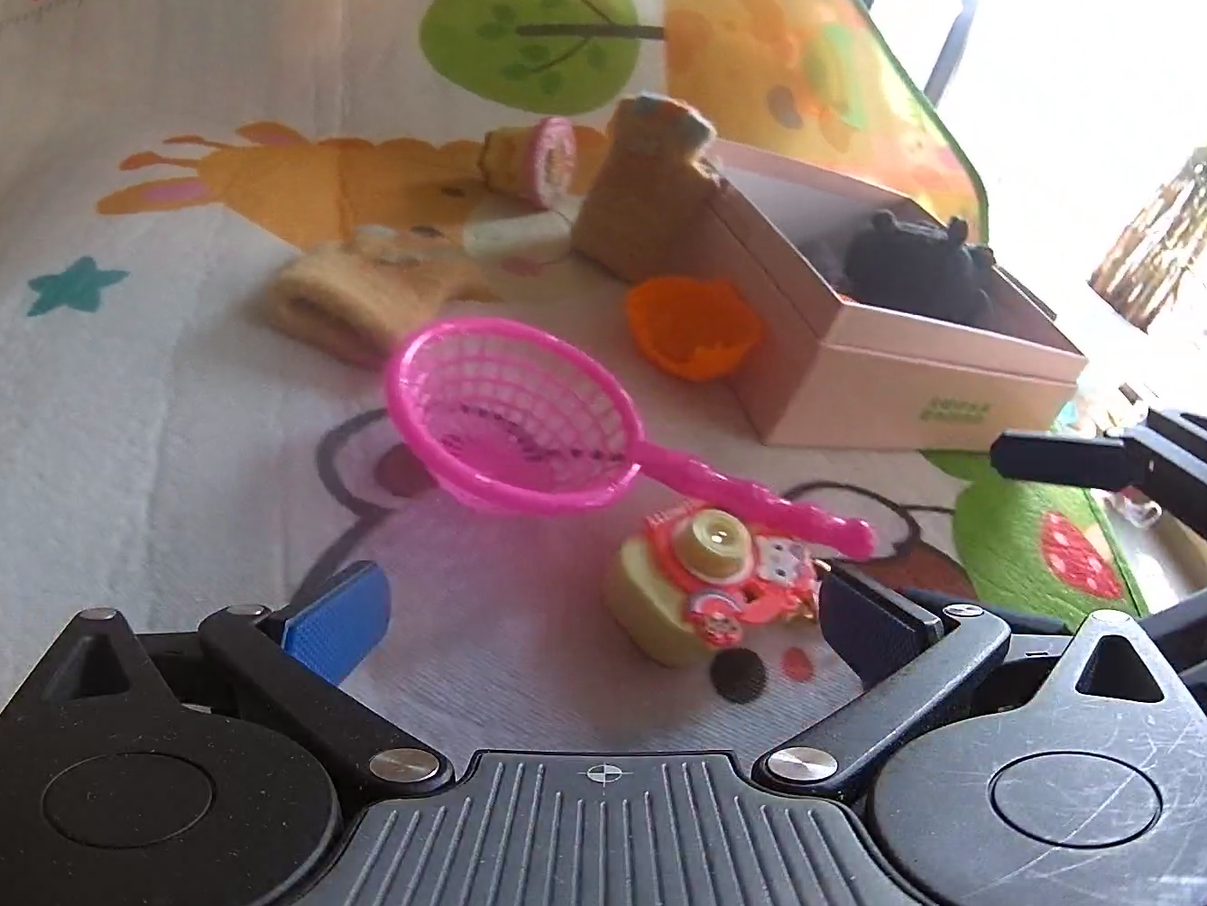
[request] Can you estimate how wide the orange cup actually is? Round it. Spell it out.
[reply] two inches
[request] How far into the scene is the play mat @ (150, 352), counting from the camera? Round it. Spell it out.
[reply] eight inches
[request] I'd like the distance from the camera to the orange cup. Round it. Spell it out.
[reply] eleven inches
